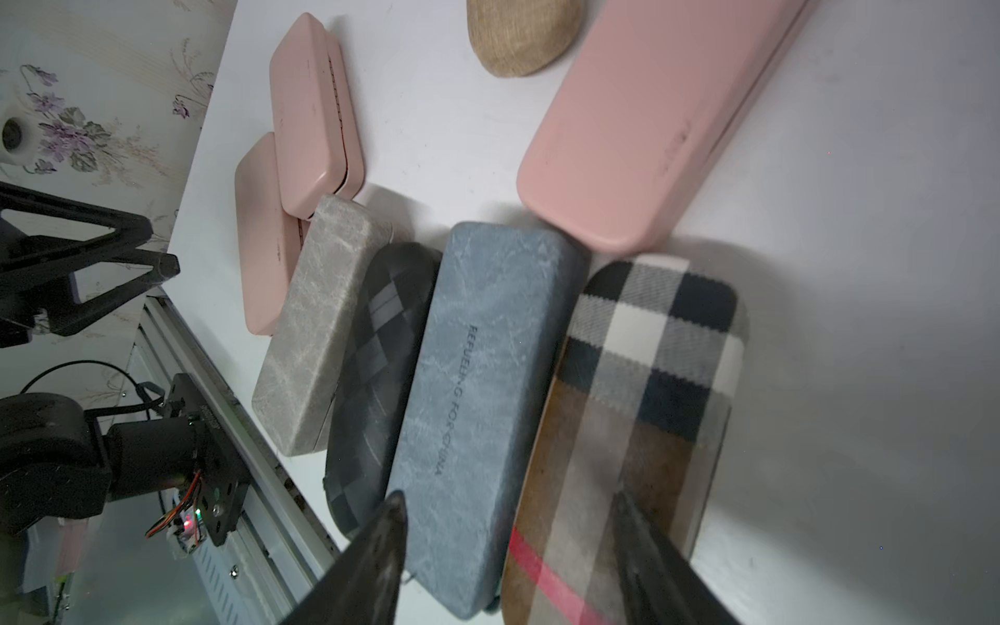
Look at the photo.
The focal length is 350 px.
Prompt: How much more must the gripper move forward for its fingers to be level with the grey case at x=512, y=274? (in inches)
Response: ~3.1 inches

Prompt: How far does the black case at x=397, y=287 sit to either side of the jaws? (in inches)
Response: Left 2.2 inches

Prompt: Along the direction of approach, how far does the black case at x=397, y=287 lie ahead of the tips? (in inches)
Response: ~4.4 inches

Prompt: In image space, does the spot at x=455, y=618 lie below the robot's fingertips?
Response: Yes

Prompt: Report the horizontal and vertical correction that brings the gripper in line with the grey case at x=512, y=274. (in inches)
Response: Right 0.2 inches, up 1.3 inches

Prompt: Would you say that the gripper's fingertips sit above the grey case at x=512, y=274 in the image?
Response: No

